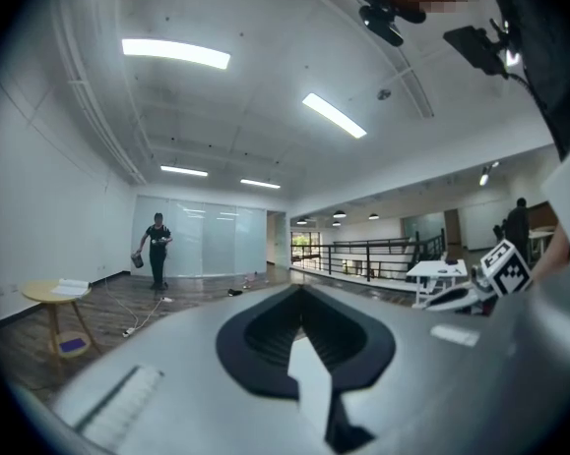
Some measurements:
What distance separates the point at x=339, y=113 from the camera in metres? Roughly is fine. Number only.
1.5
If you measured from the camera, how much farther would the point at x=286, y=220 be than the point at x=382, y=230 in metres? Roughly is fine. Number only.
1.5
Give me the range from the camera to the point at x=258, y=109. In metres, please. Roughly is fine. Number only.
2.4
distance from camera to the point at x=304, y=205 in metres? Roughly is fine. Number only.
4.9
Estimate depth: the point at x=316, y=227. In metres, please. Roughly is fine. Number only.
5.2
